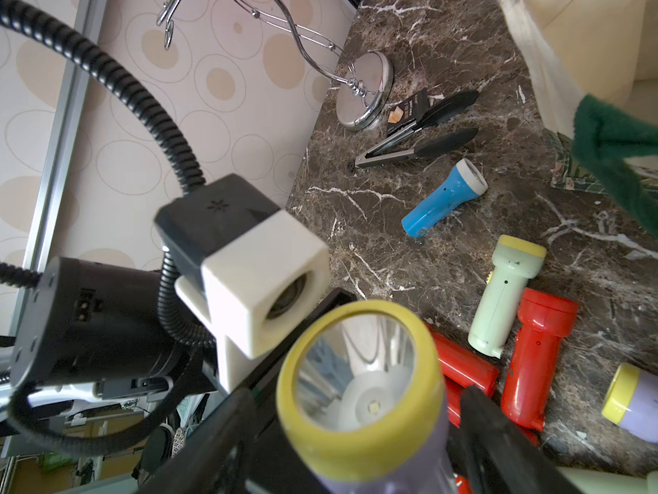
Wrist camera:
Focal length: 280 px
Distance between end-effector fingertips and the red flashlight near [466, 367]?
25.2 cm.
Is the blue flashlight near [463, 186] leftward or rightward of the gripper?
Right.
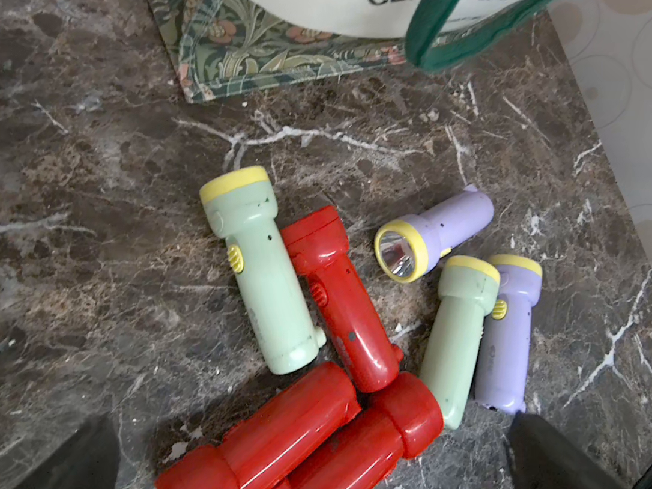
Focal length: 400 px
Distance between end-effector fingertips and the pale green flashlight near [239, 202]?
16.2 cm.
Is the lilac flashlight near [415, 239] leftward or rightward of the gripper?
Right.
